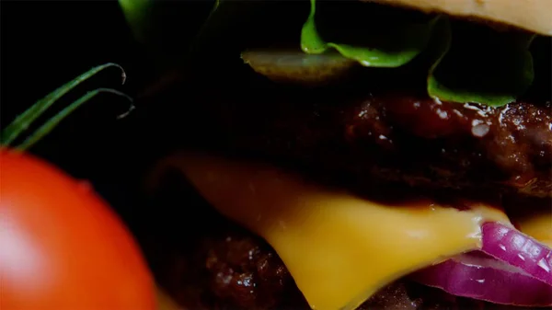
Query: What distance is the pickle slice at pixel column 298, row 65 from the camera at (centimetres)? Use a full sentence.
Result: From the lens, the pickle slice at pixel column 298, row 65 is about 24.9 cm away.
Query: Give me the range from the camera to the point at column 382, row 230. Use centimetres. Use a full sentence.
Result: In this image, the depth of the point at column 382, row 230 is roughly 25.6 cm.
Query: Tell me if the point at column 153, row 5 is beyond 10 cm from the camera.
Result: yes
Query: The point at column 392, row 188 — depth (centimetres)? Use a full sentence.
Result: The z-distance from the camera to the point at column 392, row 188 is 26.6 cm.
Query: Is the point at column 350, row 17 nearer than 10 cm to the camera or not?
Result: no
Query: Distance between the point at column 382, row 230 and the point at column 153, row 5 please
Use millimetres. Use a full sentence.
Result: The point at column 382, row 230 and the point at column 153, row 5 sit about 83 mm from each other.
